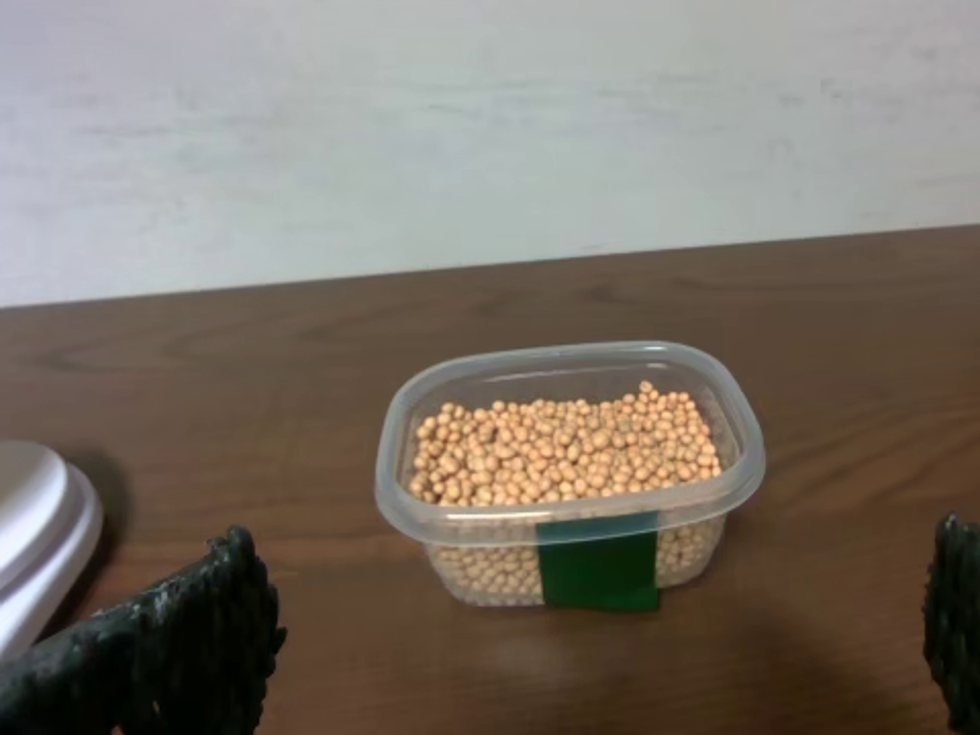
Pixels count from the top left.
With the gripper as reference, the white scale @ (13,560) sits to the left.
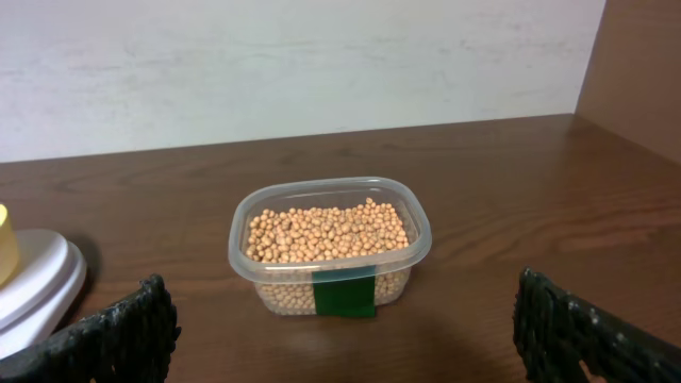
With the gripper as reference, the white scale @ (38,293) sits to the left.
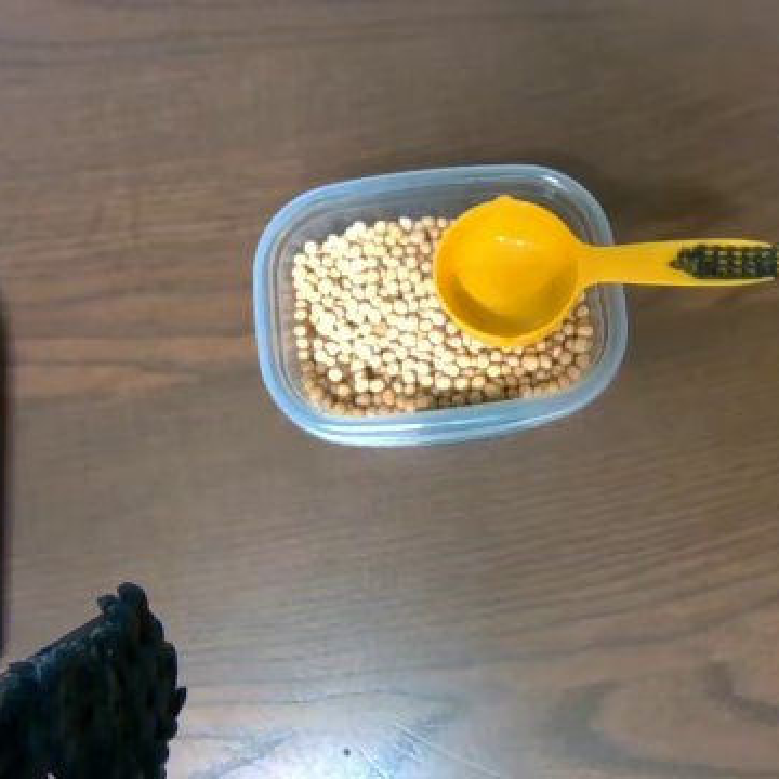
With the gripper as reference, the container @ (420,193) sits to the left.
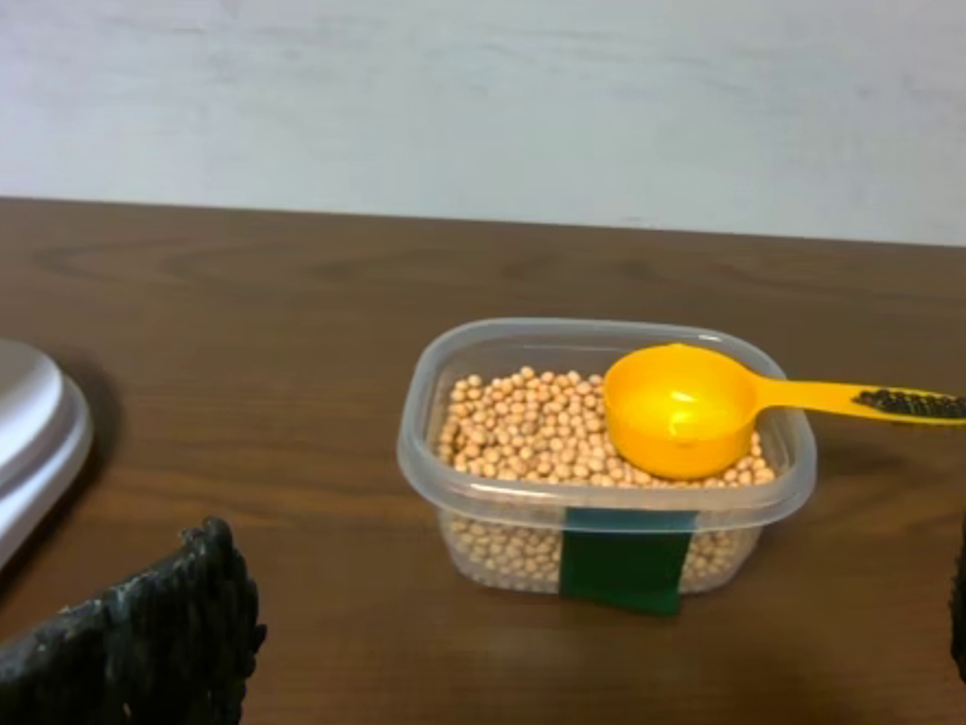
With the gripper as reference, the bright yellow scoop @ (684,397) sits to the right.
